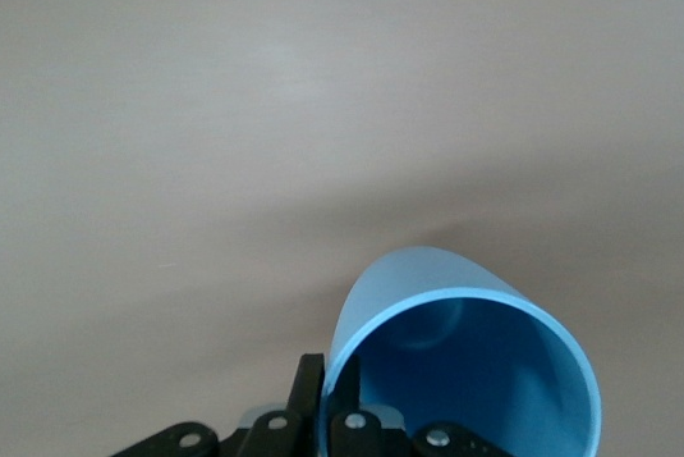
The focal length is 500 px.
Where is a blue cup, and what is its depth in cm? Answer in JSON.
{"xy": [450, 344], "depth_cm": 25.2}
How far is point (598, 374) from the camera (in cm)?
38.0
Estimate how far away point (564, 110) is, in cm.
34.8
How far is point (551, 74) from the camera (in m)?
0.344
